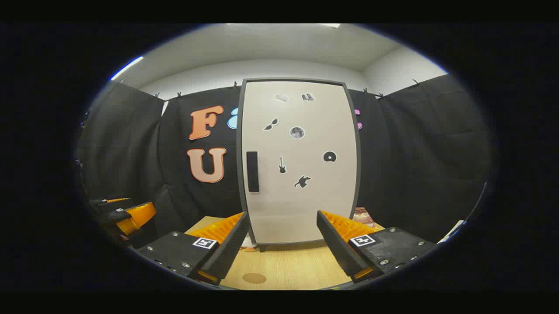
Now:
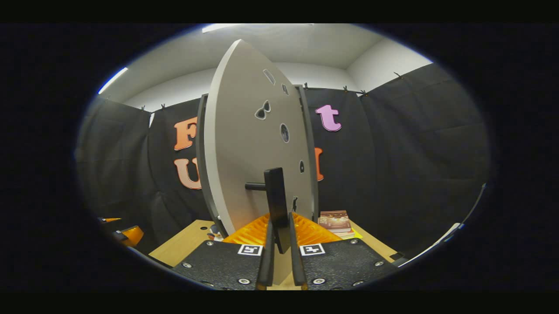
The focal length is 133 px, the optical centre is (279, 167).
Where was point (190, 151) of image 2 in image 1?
[208, 141]
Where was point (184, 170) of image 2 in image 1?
[198, 162]
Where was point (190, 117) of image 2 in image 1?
[209, 107]
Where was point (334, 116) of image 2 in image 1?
[357, 116]
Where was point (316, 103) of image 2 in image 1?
hidden
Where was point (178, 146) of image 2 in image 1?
[194, 135]
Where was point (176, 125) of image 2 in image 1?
[193, 114]
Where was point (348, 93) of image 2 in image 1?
[368, 95]
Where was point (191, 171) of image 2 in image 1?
[206, 162]
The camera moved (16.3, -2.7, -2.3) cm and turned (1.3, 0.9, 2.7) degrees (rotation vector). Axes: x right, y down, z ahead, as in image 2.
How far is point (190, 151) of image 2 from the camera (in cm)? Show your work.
In image 1: (208, 141)
Lens distortion: too large to triangulate
Depth ≈ 84.4 cm
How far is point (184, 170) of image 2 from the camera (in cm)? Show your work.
In image 1: (198, 162)
Lens distortion: too large to triangulate
Depth ≈ 85.1 cm
